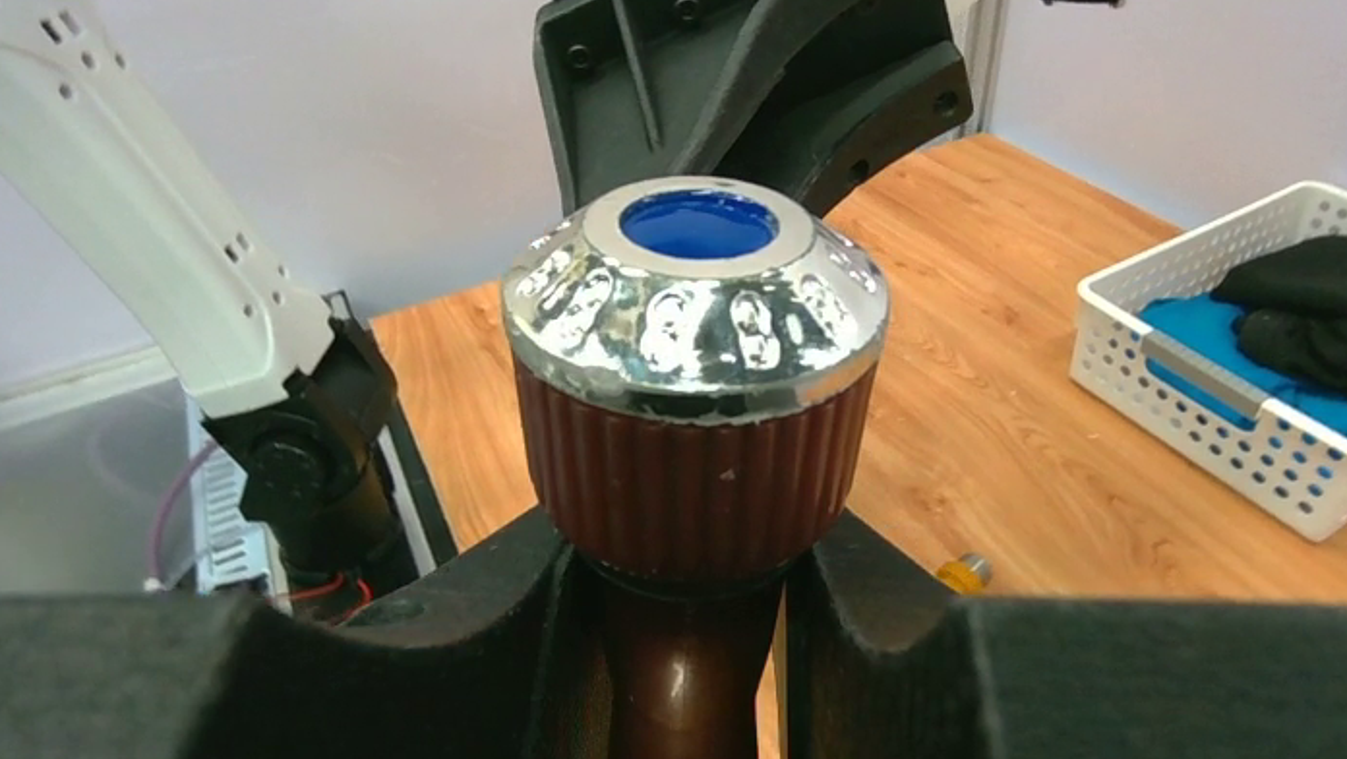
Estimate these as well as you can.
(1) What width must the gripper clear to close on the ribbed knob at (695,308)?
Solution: ~3.3 cm
